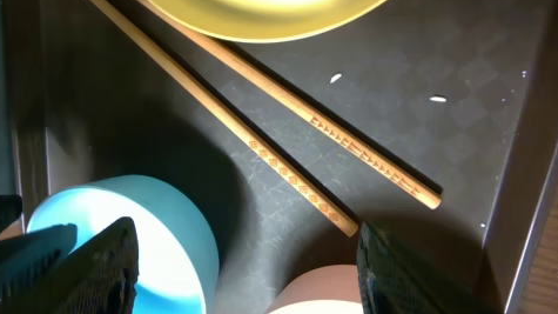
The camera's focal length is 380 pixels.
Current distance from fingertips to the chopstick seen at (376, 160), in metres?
0.11

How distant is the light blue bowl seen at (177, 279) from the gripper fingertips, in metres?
0.18

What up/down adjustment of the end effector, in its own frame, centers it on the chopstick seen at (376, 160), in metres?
down: 0.03

